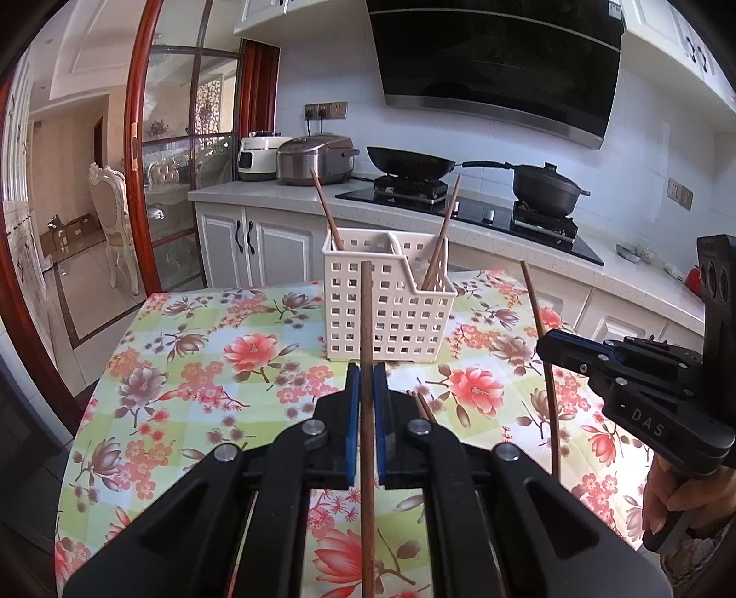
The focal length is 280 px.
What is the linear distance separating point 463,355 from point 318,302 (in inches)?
9.80

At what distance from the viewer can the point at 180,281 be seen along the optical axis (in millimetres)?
1300

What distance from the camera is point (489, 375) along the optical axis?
346 millimetres

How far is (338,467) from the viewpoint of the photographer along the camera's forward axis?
0.07 m

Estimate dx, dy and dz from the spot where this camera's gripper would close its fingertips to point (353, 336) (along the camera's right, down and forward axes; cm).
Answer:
(-1.6, 0.5, 20.4)

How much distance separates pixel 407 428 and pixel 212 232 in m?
1.27

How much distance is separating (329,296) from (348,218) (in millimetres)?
497

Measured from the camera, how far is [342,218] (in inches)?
29.75

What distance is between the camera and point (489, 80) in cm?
71.4

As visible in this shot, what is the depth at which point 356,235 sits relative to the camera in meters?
0.35

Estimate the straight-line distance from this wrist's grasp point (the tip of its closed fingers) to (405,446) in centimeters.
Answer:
5.7

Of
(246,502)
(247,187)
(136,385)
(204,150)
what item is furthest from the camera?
(204,150)

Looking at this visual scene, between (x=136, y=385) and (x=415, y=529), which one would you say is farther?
(x=136, y=385)

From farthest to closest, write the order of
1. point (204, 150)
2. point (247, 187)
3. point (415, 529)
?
point (204, 150) > point (247, 187) > point (415, 529)

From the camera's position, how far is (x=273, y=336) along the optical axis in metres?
0.39

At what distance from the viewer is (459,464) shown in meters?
0.06

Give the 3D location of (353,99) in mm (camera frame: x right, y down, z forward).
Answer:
(-63, -978, 1110)

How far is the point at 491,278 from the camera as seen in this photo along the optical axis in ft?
2.02

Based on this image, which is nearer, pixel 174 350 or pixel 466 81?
pixel 174 350

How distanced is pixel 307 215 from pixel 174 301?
50.5 centimetres

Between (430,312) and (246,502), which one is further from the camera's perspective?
(430,312)

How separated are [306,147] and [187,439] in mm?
1023

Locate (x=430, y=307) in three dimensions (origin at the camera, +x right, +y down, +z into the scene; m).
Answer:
(0.071, 0.006, 0.312)

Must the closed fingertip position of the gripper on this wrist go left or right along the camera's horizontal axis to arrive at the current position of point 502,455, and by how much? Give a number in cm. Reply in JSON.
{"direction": "right", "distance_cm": 3.8}

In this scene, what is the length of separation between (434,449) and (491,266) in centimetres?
64.7

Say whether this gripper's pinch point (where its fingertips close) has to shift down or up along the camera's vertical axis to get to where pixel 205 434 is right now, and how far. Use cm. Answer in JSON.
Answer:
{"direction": "down", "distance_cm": 10.1}

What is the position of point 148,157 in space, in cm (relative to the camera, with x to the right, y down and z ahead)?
(-99.9, -66.6, 88.0)
